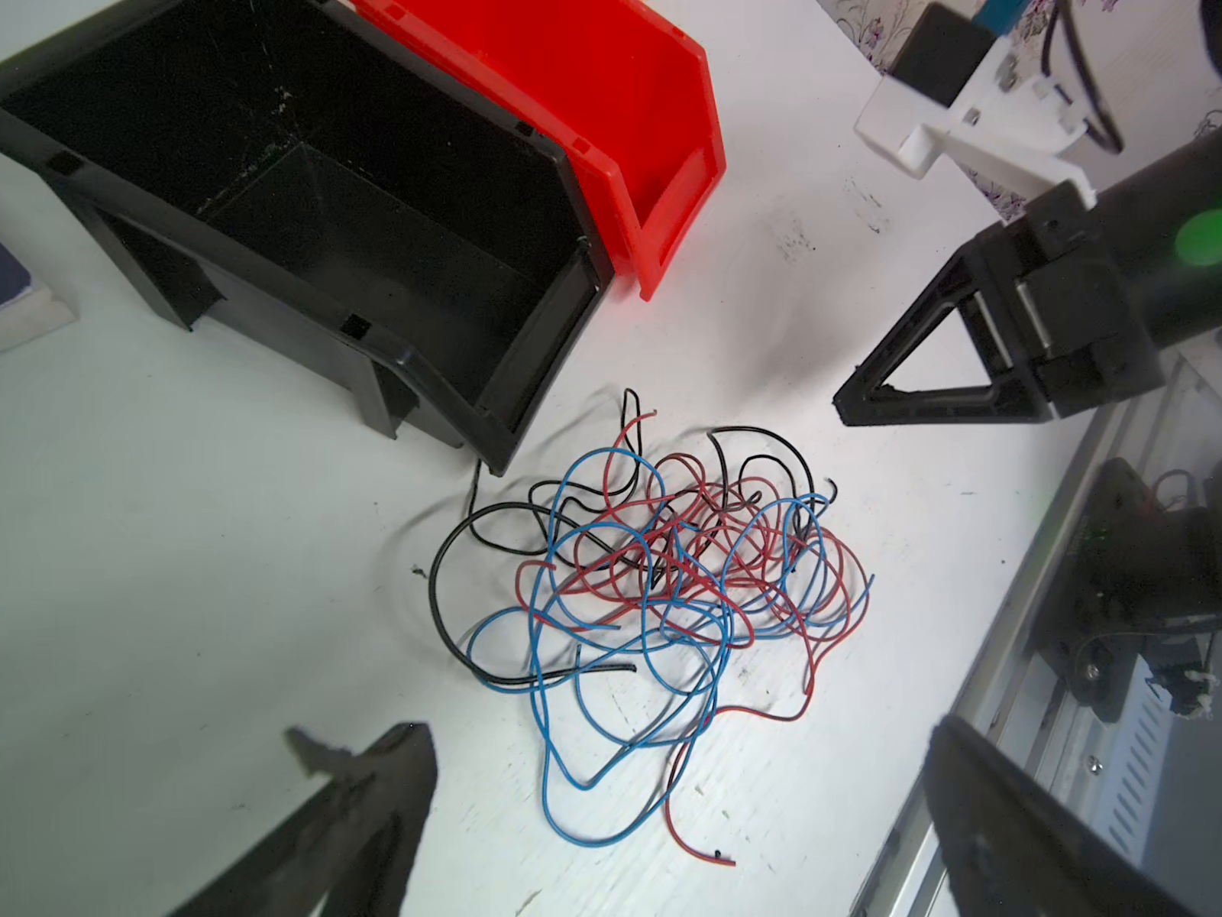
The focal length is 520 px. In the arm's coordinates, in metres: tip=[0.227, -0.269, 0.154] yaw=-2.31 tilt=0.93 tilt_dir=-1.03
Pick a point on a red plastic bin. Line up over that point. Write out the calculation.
Red plastic bin: pixel (591, 68)
Where the gripper would land: (558, 714)
Error right in the picture ≈ -0.015 m (measured parallel to the ground, though from here the point appears right of the landing spot)
Error up in the picture ≈ 0.324 m
Picture right, in the arm's axes = (cos(yaw), sin(yaw)) = (cos(-2.31), sin(-2.31)) = (-0.674, -0.739)
Picture up, in the arm's axes = (-sin(yaw), cos(yaw)) = (0.739, -0.674)
Move = error right × picture right + error up × picture up = -0.015 × (-0.674, -0.739) + 0.324 × (0.739, -0.674) = (0.250, -0.207) m
New position = tip + move = (0.227, -0.269) + (0.250, -0.207) = (0.477, -0.476) m
Length of the move = √(0.250² + (-0.207)²) = 0.325 m
Lined up before the move (within 0.02 m)? 0.325 ≥ 0.02, so no
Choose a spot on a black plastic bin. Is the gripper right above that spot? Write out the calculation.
Black plastic bin: pixel (311, 196)
Where the gripper would land: (558, 714)
Error right in the picture ≈ -0.139 m
Error up in the picture ≈ 0.217 m
Picture right, in the arm's axes = (cos(yaw), sin(yaw)) = (cos(-2.31), sin(-2.31)) = (-0.674, -0.739)
Picture up, in the arm's axes = (-sin(yaw), cos(yaw)) = (0.739, -0.674)
Move = error right × picture right + error up × picture up = -0.139 × (-0.674, -0.739) + 0.217 × (0.739, -0.674) = (0.254, -0.044) m
New position = tip + move = (0.227, -0.269) + (0.254, -0.044) = (0.481, -0.313) m
Length of the move = √(0.254² + (-0.044)²) = 0.258 m
Lined up (within 0.02 m)? 0.258 ≥ 0.02, so no
